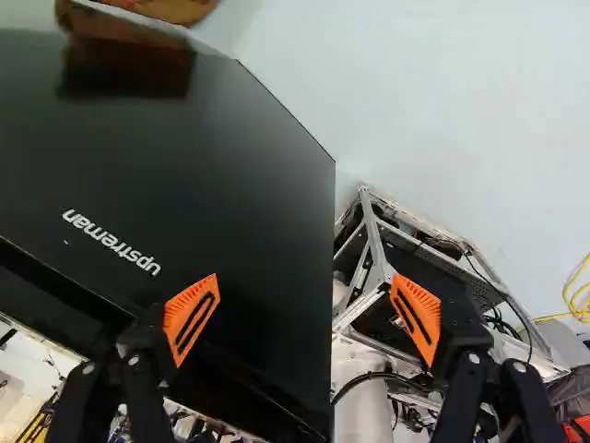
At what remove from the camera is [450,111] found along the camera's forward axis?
71.1 cm

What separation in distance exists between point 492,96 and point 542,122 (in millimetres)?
200

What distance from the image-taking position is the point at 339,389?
0.498 metres

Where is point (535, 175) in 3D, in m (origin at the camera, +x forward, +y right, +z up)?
(0.786, 0.846, 0.207)

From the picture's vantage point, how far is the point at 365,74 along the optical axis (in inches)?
26.91

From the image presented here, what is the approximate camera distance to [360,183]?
2.848 feet

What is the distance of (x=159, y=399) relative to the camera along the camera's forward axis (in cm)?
8.8

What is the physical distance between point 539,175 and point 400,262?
2.284 feet

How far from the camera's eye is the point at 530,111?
2.237 feet

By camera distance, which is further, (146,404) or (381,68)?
(381,68)

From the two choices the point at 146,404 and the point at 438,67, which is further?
the point at 438,67

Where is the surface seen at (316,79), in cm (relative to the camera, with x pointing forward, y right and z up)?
(70.8, 4.0, 49.3)

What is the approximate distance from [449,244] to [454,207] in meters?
0.160

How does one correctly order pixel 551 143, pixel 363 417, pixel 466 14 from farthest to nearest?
pixel 551 143 > pixel 466 14 > pixel 363 417

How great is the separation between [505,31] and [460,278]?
71.0 centimetres

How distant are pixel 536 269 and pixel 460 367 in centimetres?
136.0

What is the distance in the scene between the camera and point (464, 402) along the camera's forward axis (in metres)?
0.086

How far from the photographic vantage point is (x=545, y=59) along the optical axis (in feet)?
1.984

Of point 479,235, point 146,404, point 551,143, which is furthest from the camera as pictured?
point 479,235

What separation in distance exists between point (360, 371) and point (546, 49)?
40.40 inches

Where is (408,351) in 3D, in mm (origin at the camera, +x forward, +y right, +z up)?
(542, 259, -295)

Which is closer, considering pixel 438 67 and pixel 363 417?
pixel 363 417

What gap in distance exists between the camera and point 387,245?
2.001ft
